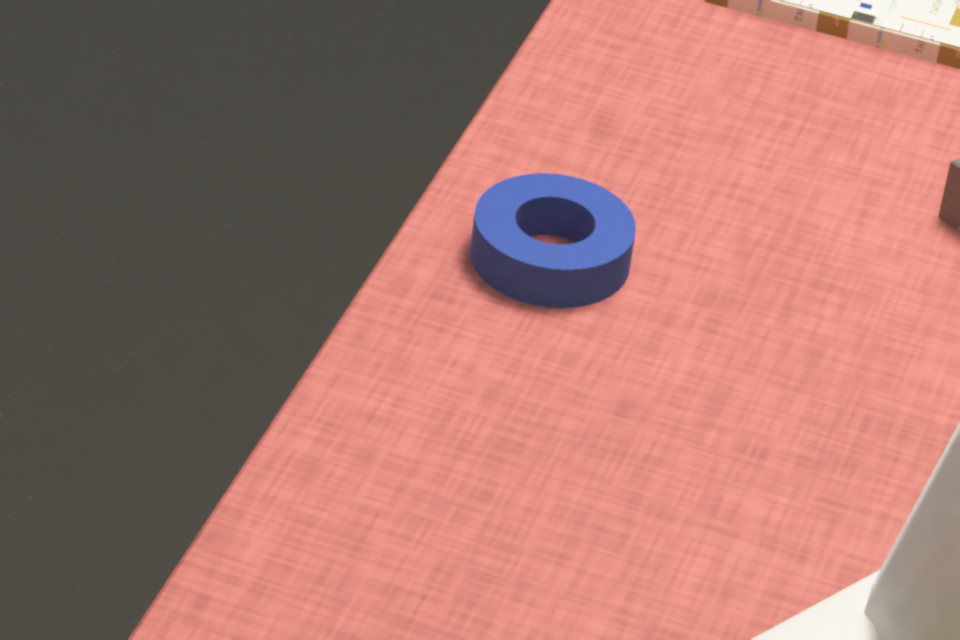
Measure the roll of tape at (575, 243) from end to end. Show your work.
Actual size: about 6.3 cm
Edge pixels: (472, 229), (632, 252)
Apparent size = sqrt((632 - 472)^2 + (252 - 229)^2) = 162 px
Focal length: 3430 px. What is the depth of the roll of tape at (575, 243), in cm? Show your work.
Depth = focal length * actual size / apparent size = 3430 * 6.3 / 162 = 133.4 cm
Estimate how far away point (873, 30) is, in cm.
150.8
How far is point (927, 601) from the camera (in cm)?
89.7
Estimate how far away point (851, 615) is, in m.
0.934
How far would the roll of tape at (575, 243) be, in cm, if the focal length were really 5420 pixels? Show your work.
Depth = focal length * actual size / apparent size = 5420 * 6.3 / 162 = 210.8 cm
